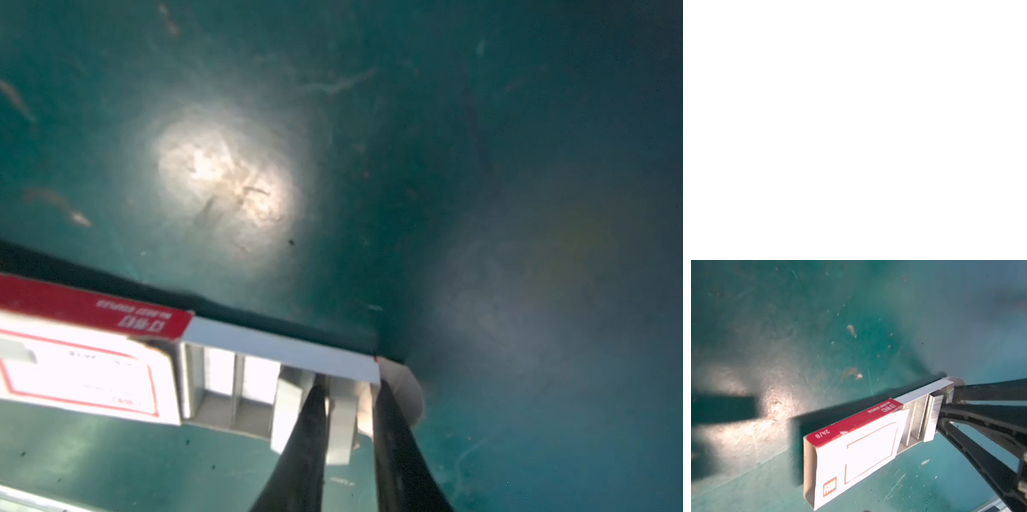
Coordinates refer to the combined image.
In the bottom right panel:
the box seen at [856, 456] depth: 138 mm
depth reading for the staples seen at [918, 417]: 181 mm
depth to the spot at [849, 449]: 131 mm
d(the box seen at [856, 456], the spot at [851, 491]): 55 mm
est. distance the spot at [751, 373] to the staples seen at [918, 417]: 123 mm
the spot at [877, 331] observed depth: 134 mm
